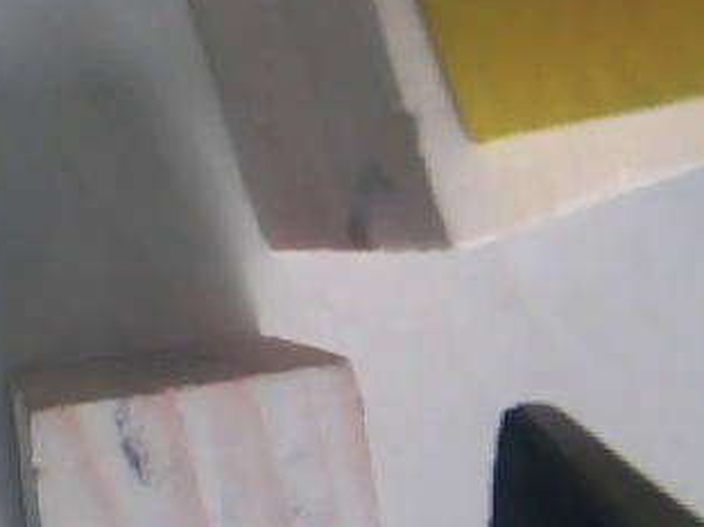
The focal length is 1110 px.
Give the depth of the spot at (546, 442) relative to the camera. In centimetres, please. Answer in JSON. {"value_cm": 11.2}
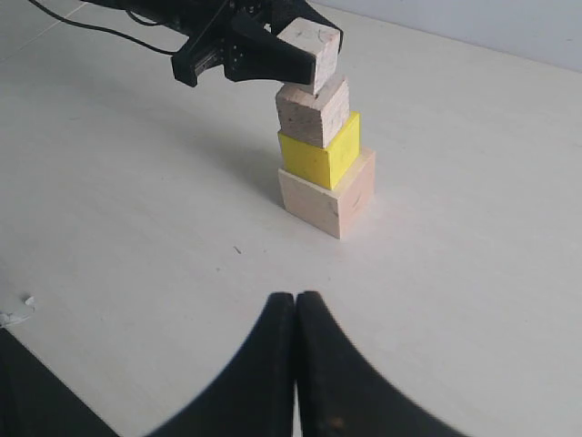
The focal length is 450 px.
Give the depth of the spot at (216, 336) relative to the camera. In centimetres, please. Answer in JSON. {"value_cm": 47.1}
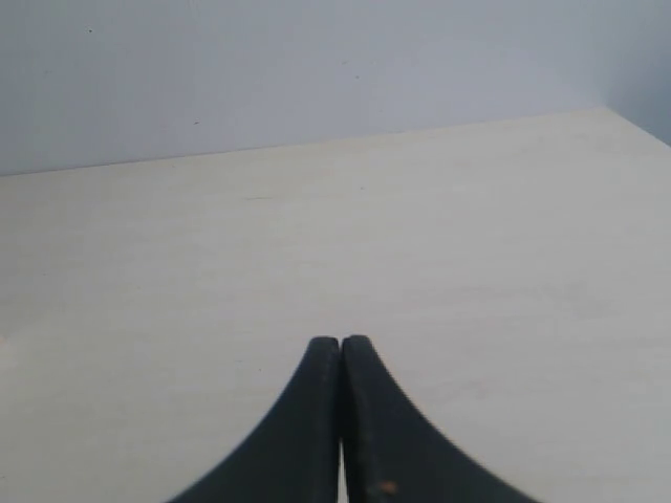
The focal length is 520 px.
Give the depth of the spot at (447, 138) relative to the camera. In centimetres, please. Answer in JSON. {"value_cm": 65.6}
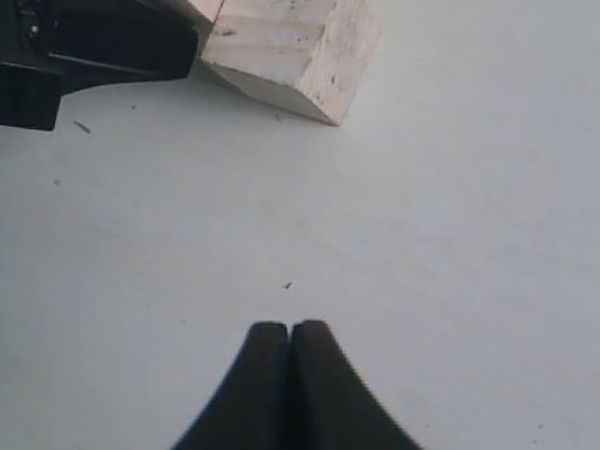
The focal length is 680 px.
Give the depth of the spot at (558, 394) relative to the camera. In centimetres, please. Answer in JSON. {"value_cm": 25.4}
